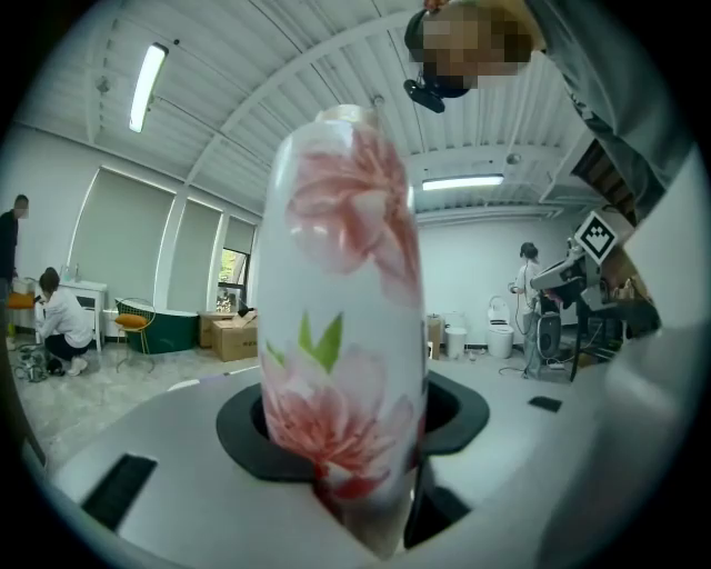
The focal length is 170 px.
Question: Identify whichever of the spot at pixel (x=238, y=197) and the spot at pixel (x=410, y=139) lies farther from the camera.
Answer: spot at pixel (x=238, y=197)

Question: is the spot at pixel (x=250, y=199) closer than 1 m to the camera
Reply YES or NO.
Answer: NO.

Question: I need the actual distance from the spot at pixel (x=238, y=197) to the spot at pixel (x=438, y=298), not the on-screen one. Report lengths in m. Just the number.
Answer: 4.31

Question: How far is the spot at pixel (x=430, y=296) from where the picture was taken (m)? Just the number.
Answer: 3.07

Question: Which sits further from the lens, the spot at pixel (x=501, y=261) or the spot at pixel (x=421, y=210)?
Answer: spot at pixel (x=421, y=210)

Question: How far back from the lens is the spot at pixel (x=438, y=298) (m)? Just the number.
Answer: 3.00

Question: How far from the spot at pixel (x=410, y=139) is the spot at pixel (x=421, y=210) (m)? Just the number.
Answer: 1.85

